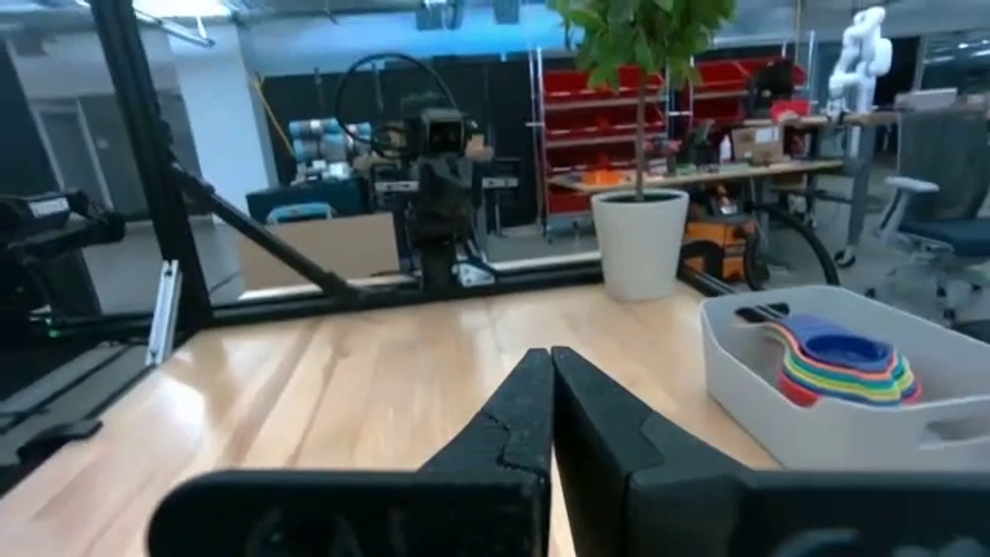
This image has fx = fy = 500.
how much further forward from the fingertips to the pale grey basket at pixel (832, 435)
Give it in inches. Round it.

6 inches

Which way, and how far, should the hand shift sideways to be centered on the pale grey basket, in inches? Round it.

Right by 7 inches

